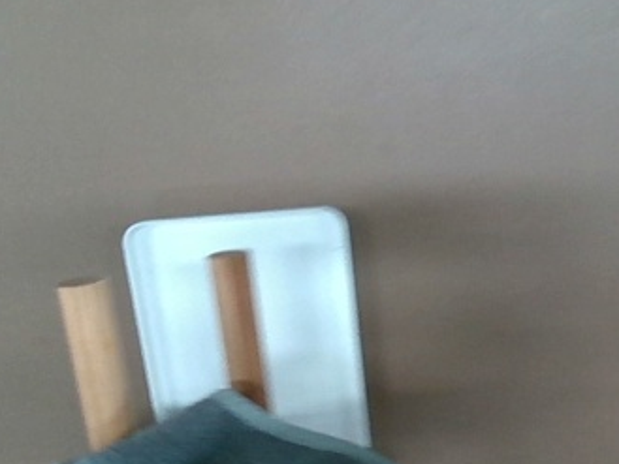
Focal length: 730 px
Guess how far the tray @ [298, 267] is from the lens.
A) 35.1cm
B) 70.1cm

A

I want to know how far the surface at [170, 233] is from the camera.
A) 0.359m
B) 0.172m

A

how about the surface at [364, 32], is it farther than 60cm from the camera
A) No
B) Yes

A

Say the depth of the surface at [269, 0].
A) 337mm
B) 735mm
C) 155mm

A

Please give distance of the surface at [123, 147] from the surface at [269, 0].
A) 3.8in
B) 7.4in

A

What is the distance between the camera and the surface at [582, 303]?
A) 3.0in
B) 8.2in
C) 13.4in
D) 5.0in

C

